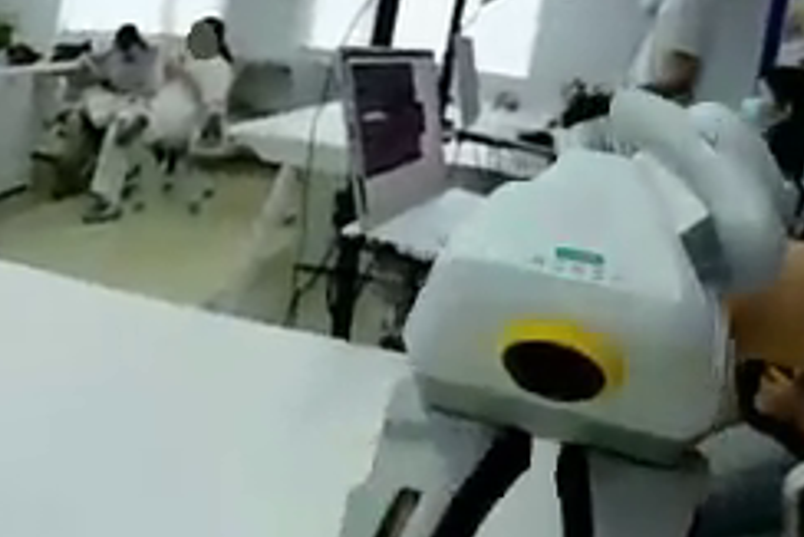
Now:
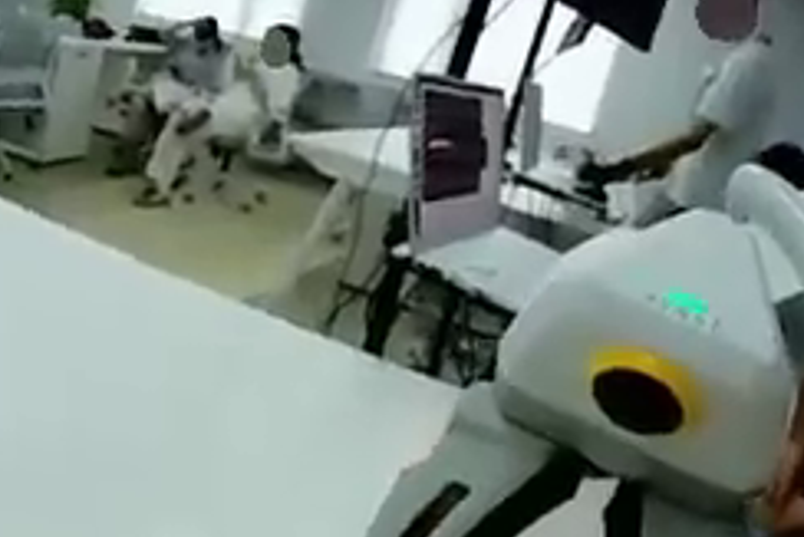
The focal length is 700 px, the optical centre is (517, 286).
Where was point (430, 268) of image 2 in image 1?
[383, 243]
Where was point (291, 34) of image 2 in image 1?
[216, 26]
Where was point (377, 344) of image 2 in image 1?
[344, 323]
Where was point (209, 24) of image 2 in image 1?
[129, 32]
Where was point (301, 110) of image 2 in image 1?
[237, 99]
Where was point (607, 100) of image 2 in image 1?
[541, 43]
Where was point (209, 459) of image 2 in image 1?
[190, 476]
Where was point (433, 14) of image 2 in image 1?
out of view
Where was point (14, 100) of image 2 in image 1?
out of view
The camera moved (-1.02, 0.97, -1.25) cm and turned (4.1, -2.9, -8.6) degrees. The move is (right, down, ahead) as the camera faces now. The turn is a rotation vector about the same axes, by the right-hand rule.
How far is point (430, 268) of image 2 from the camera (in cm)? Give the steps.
In image 1: (383, 243)
Lens distortion: small
With the camera's turn undone = (383, 243) rotated by (-4.1, 2.9, 8.6) degrees = (424, 276)
Parallax in y = 276 − 268 = 8 px, too small to triangulate
Depth by eye ≈ 91.8 cm
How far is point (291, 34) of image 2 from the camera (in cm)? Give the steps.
In image 1: (216, 26)
Lens distortion: too large to triangulate
Depth by eye ≈ 386.8 cm
